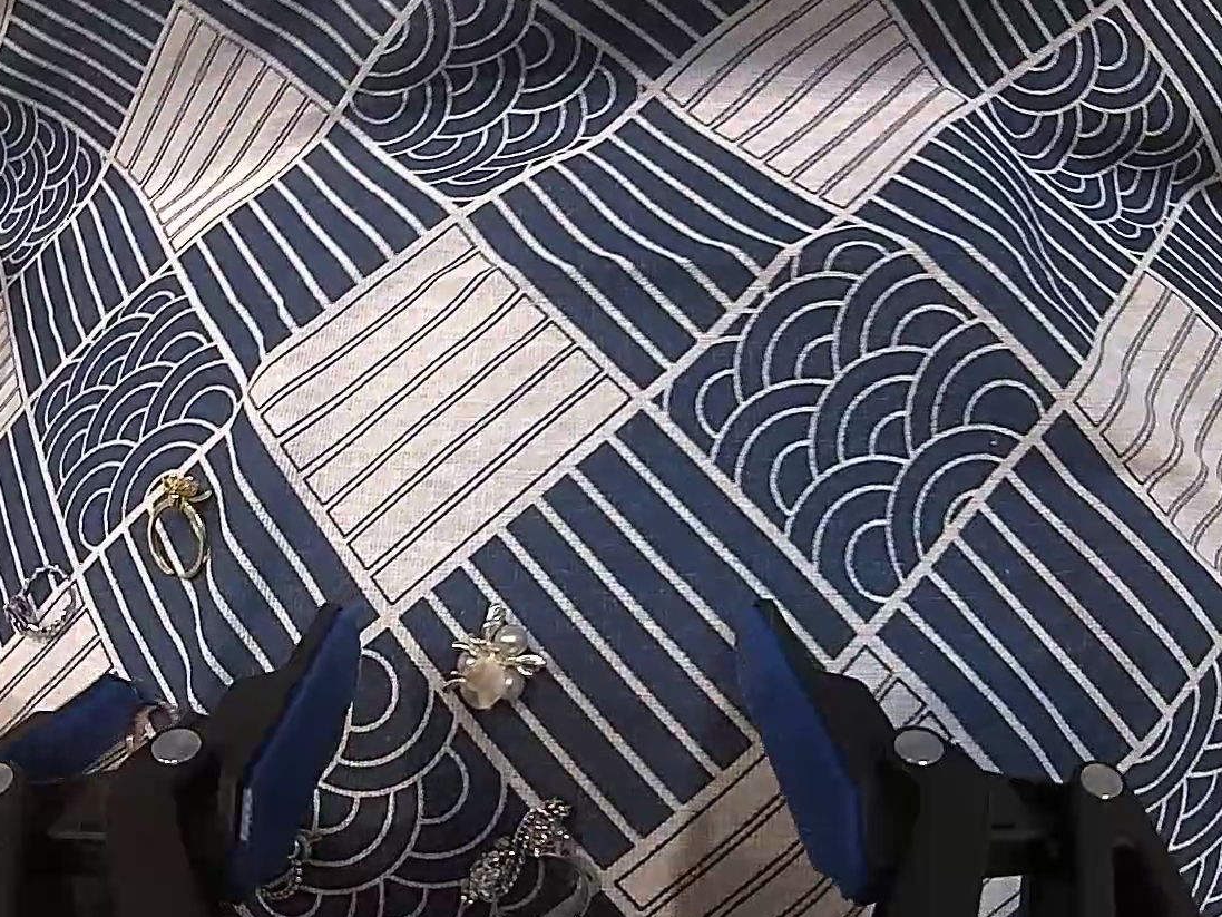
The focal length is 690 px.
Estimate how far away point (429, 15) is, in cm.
17.5
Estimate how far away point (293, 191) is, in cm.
20.4
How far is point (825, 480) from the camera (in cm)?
14.3
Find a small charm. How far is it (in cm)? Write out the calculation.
Position in the image: (499, 657)
Opposite edges: (466, 636), (521, 691)
Span in the image = sqrt((521 - 466)^2 + (691 - 636)^2) = 78 px
Real span: about 1.6 cm
Depth = focal length * real span / span in the image = 690 * 1.6 / 78 = 14.2 cm
